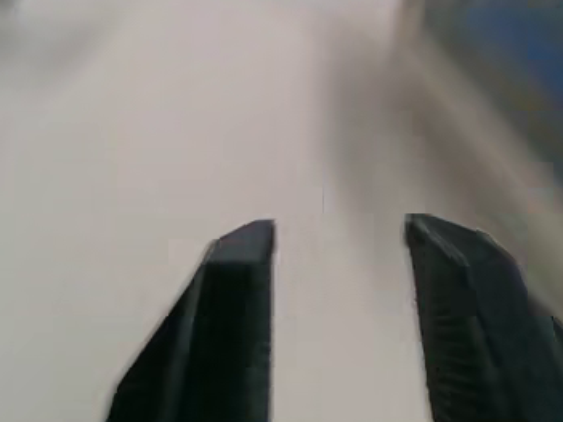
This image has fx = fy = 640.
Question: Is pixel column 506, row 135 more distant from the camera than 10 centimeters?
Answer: Yes.

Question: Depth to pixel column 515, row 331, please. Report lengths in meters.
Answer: Around 0.064 meters.

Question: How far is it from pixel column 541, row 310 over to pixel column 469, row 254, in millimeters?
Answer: Around 11 millimeters.

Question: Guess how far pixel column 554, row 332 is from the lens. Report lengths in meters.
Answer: Around 0.064 meters.

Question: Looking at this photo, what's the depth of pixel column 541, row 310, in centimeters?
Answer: Around 6.7 centimeters.

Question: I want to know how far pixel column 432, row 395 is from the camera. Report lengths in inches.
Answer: Around 3.2 inches.

